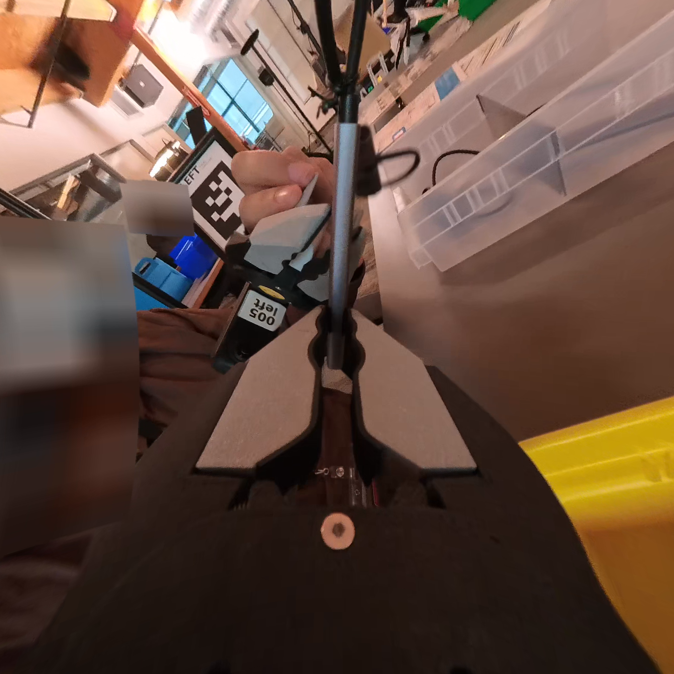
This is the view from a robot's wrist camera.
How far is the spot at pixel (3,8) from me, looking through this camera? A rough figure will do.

251 centimeters

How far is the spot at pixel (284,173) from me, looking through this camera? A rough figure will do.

18 centimeters

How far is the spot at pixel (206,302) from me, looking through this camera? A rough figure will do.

168 centimeters

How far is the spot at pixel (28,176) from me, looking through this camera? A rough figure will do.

322 centimeters

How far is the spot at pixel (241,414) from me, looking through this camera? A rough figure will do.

8 centimeters

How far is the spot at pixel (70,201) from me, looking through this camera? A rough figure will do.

386 centimeters

